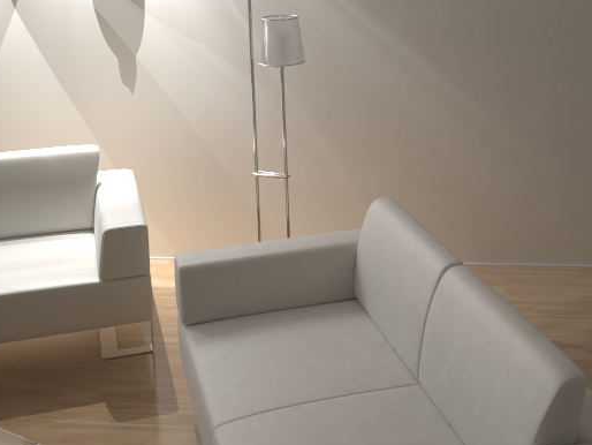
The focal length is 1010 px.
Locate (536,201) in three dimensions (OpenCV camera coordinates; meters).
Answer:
(1.16, -0.09, 4.89)

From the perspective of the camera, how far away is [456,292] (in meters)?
2.90

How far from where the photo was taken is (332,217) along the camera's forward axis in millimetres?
5134

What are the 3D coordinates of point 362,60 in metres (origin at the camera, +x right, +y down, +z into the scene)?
(0.31, -0.77, 4.85)

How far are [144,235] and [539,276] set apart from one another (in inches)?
75.6

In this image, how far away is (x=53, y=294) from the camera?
406 centimetres

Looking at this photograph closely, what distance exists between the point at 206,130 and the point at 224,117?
0.38 feet

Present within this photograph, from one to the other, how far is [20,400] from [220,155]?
1585mm

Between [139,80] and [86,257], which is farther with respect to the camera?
[139,80]

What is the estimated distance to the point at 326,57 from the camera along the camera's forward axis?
488 cm

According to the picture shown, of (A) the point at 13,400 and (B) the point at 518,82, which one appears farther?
(B) the point at 518,82

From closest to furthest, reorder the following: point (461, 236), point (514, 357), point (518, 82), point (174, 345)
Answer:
1. point (514, 357)
2. point (174, 345)
3. point (518, 82)
4. point (461, 236)

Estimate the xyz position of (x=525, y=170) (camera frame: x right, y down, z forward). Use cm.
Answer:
(110, -24, 485)

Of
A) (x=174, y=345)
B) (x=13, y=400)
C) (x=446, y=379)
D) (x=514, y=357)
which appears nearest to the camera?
(x=514, y=357)

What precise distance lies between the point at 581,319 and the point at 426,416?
5.57 feet

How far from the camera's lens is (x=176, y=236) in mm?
5345

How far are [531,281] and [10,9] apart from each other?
2.90 meters

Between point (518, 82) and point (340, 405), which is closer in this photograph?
point (340, 405)

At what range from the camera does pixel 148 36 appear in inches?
199

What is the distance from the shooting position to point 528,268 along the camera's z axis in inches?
196

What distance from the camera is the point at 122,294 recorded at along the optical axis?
4.12 metres

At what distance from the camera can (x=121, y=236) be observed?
13.3ft

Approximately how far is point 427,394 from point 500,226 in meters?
2.07
